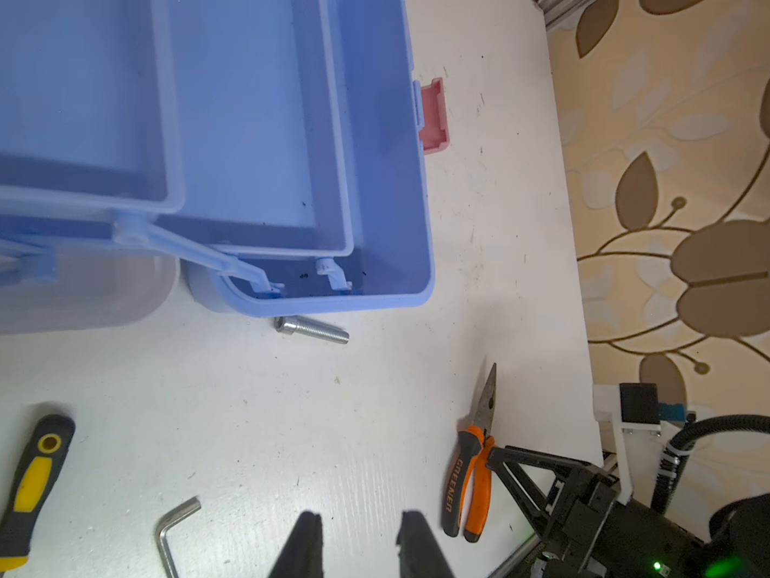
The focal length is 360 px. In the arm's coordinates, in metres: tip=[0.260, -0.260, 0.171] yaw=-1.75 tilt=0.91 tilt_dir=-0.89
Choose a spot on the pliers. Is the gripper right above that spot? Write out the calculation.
Pliers: at (481, 486)
Spot straight below the gripper: (186, 458)
Error right in the image ≈ 0.267 m
Error up in the image ≈ -0.051 m
Image right, in the arm's axes = (cos(yaw), sin(yaw)) = (cos(-1.75), sin(-1.75)) = (-0.178, -0.984)
Image up, in the arm's axes = (-sin(yaw), cos(yaw)) = (0.984, -0.178)
Move = error right × image right + error up × image up = 0.267 × (-0.178, -0.984) + (-0.051) × (0.984, -0.178) = (-0.098, -0.254) m
Goal = tip + move = (0.260, -0.260) + (-0.098, -0.254) = (0.162, -0.514) m
Length of the move = √((-0.098)² + (-0.254)²) = 0.272 m
Lined up (within 0.02 m)? 0.272 ≥ 0.02, so no
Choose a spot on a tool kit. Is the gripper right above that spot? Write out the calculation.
Tool kit: at (385, 169)
Spot straight below the gripper: (186, 458)
Error right in the image ≈ 0.108 m
Error up in the image ≈ 0.186 m
Image right, in the arm's axes = (cos(yaw), sin(yaw)) = (cos(-1.75), sin(-1.75)) = (-0.178, -0.984)
Image up, in the arm's axes = (-sin(yaw), cos(yaw)) = (0.984, -0.178)
Move = error right × image right + error up × image up = 0.108 × (-0.178, -0.984) + 0.186 × (0.984, -0.178) = (0.164, -0.139) m
Goal = tip + move = (0.260, -0.260) + (0.164, -0.139) = (0.424, -0.399) m
Length of the move = √(0.164² + (-0.139)²) = 0.215 m
Lined up (within 0.02 m)? 0.215 ≥ 0.02, so no
